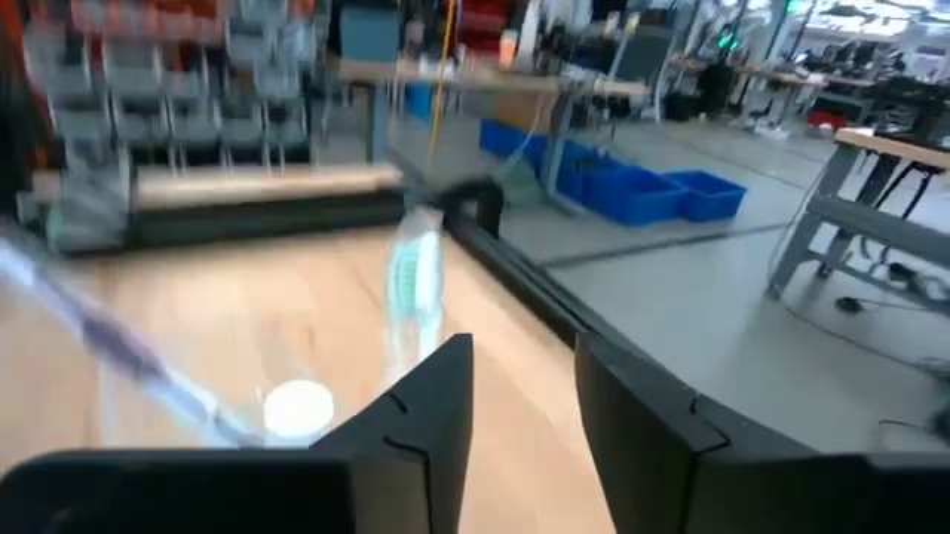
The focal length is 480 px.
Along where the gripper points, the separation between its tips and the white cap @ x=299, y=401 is 14 cm.
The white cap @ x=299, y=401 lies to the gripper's left.
